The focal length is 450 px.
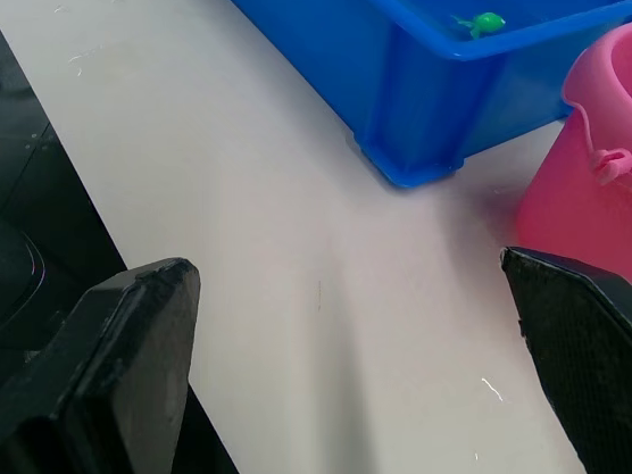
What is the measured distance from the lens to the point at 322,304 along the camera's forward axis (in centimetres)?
20.6

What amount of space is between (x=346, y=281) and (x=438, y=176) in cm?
8.1

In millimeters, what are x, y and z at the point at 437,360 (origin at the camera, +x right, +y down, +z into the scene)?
(53, 54, 194)

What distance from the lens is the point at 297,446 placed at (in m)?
0.170

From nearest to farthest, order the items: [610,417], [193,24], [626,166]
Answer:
[610,417]
[626,166]
[193,24]

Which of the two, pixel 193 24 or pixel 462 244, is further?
pixel 193 24

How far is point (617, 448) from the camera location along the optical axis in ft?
0.209

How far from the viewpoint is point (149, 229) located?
0.729ft

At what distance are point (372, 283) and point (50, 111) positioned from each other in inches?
8.51

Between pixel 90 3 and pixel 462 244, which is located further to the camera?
pixel 90 3

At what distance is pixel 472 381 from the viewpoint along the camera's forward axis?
0.190 meters

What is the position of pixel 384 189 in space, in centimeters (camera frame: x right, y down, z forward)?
(3.8, -2.7, 24.8)

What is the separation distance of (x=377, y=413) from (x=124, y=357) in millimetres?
141

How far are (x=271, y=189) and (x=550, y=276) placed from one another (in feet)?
0.588

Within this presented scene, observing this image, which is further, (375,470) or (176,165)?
(176,165)

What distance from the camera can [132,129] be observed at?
0.863 ft

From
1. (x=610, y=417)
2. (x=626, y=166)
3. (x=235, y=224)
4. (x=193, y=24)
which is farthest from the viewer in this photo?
(x=193, y=24)

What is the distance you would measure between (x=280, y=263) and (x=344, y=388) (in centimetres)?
6.6

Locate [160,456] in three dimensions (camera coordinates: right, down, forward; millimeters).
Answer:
(-24, 34, 70)

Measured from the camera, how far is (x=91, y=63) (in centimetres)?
29.7

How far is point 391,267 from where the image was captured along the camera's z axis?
0.722 ft

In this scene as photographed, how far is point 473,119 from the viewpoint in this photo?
222 millimetres

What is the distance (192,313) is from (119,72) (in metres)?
0.258
